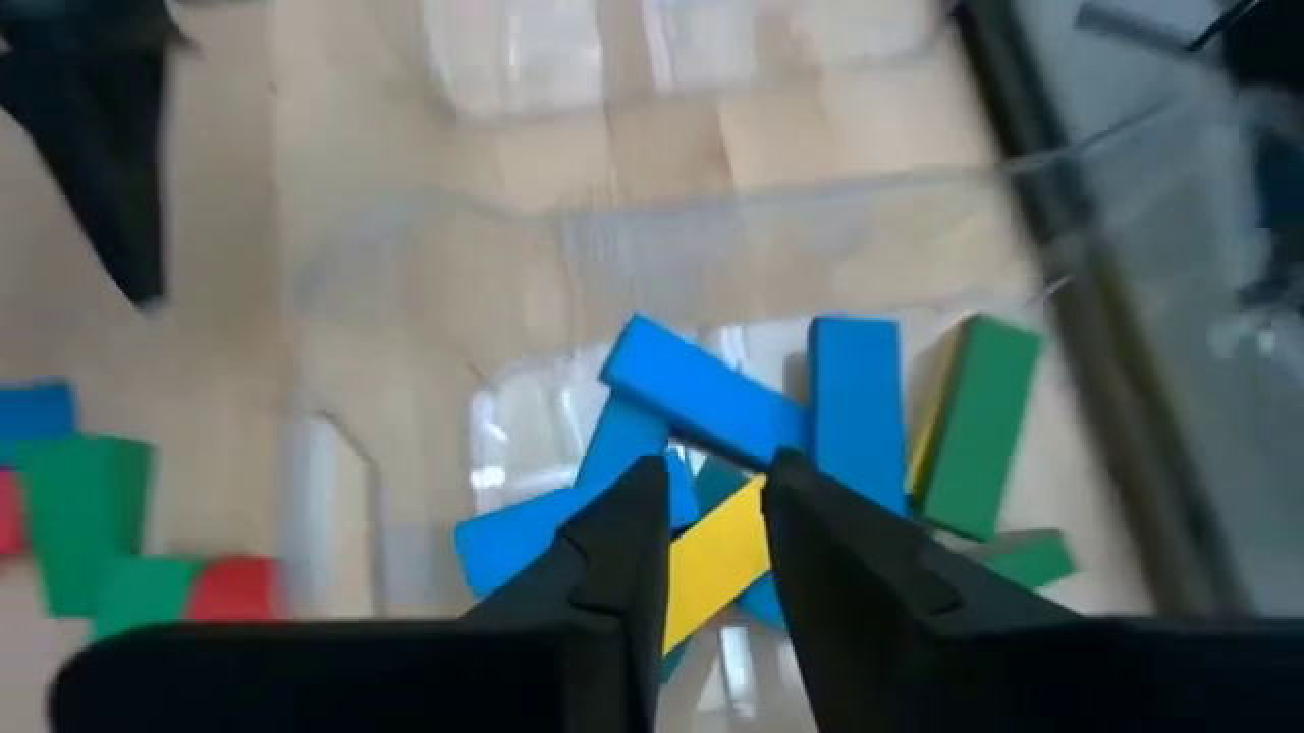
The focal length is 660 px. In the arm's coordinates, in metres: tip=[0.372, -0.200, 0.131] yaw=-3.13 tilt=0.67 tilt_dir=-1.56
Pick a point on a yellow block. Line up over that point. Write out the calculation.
Yellow block: pixel (714, 560)
Spot straight below the gripper: (687, 528)
Offset right in the image: about 0.008 m
Offset up in the image: about -0.009 m
Image right, in the arm's axes = (cos(yaw), sin(yaw)) = (cos(-3.13), sin(-3.13)) = (-1.000, -0.012)
Image up, in the arm's axes = (-sin(yaw), cos(yaw)) = (0.012, -1.000)
Move = offset right * image right + offset up * image up = 0.008 * (-1.000, -0.012) + (-0.009) * (0.012, -1.000) = (-0.008, 0.009) m
Goal = tip + move = (0.372, -0.200) + (-0.008, 0.009) = (0.364, -0.191) m
Distance to move = sqrt((-0.008)^2 + 0.009^2) = 0.012 m
Lined up to begin with (within 0.02 m)? 0.012 < 0.02, so yes
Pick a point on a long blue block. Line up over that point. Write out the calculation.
Long blue block: pixel (703, 393)
Spot straight below the gripper: (687, 528)
Offset right in the image: about 0.006 m
Offset up in the image: about 0.044 m
Image right, in the arm's axes = (cos(yaw), sin(yaw)) = (cos(-3.13), sin(-3.13)) = (-1.000, -0.012)
Image up, in the arm's axes = (-sin(yaw), cos(yaw)) = (0.012, -1.000)
Move = offset right * image right + offset up * image up = 0.006 * (-1.000, -0.012) + 0.044 * (0.012, -1.000) = (-0.005, -0.044) m
Goal = tip + move = (0.372, -0.200) + (-0.005, -0.044) = (0.367, -0.244) m
Distance to move = sqrt((-0.005)^2 + (-0.044)^2) = 0.044 m
Lined up to begin with (within 0.02 m)? 0.044 >= 0.02, so no
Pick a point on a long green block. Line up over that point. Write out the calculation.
Long green block: pixel (976, 420)
Spot straight below the gripper: (687, 528)
Offset right in the image: about 0.097 m
Offset up in the image: about 0.036 m
Image right, in the arm's axes = (cos(yaw), sin(yaw)) = (cos(-3.13), sin(-3.13)) = (-1.000, -0.012)
Image up, in the arm's axes = (-sin(yaw), cos(yaw)) = (0.012, -1.000)
Move = offset right * image right + offset up * image up = 0.097 * (-1.000, -0.012) + 0.036 * (0.012, -1.000) = (-0.097, -0.037) m
Goal = tip + move = (0.372, -0.200) + (-0.097, -0.037) = (0.275, -0.237) m
Distance to move = sqrt((-0.097)^2 + (-0.037)^2) = 0.104 m
Lined up to begin with (within 0.02 m)? 0.104 >= 0.02, so no
